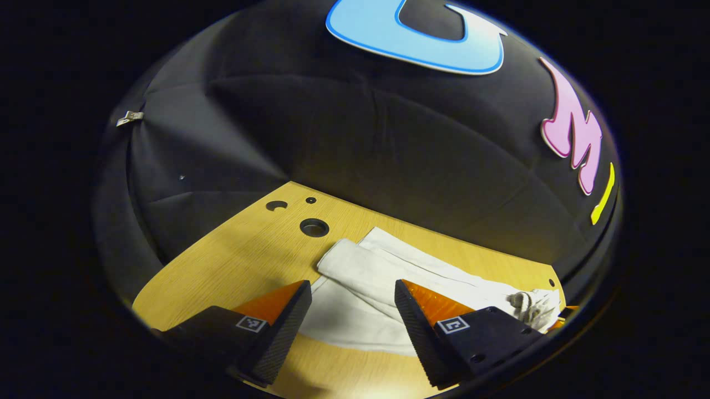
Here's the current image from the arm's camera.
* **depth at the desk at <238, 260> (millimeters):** 198
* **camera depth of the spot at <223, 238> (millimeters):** 221
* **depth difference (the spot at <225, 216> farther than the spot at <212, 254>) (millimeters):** 204
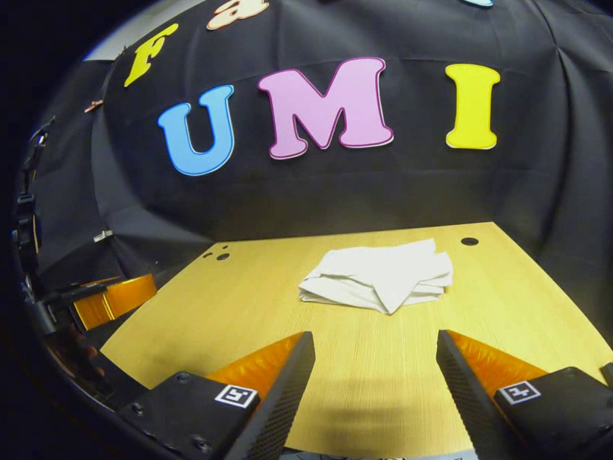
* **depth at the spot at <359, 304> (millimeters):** 480
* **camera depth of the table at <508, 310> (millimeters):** 327
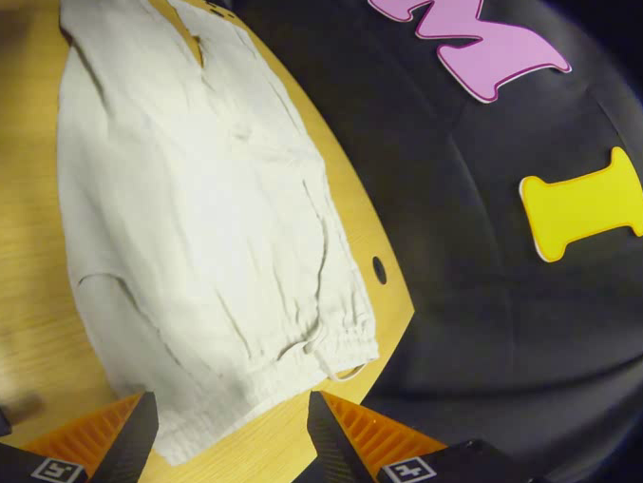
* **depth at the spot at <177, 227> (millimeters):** 208
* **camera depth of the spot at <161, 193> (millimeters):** 208
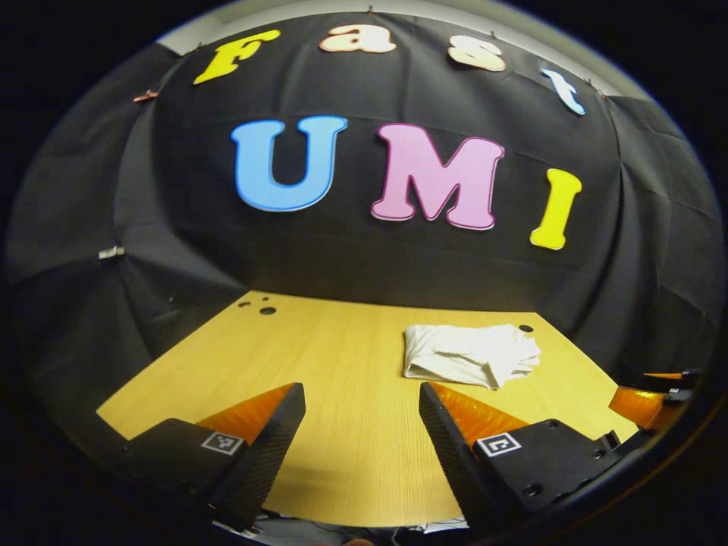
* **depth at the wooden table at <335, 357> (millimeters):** 520
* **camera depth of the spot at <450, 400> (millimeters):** 110
